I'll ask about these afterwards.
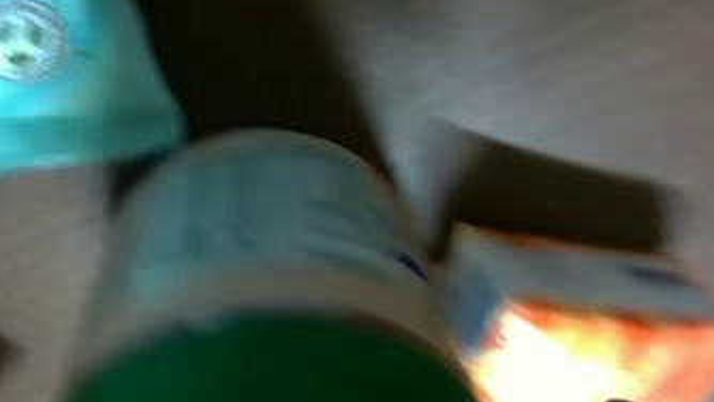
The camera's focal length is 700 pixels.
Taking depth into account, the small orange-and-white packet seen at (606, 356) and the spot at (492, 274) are 25 millimetres apart.
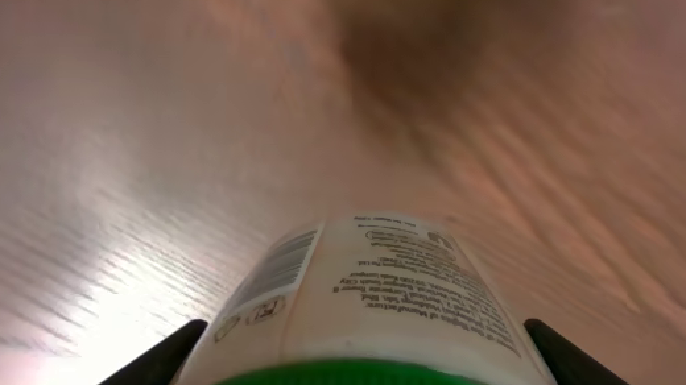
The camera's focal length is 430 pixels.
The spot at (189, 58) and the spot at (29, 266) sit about 127 millimetres from each other.
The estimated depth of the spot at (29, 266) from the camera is 209 millimetres.
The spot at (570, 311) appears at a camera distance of 269 millimetres.
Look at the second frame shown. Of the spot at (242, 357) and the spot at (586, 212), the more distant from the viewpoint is the spot at (586, 212).
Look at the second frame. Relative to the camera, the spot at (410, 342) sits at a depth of 61 millimetres.
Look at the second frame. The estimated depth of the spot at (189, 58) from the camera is 197 millimetres.
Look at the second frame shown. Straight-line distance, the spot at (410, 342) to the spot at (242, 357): 24 millimetres.
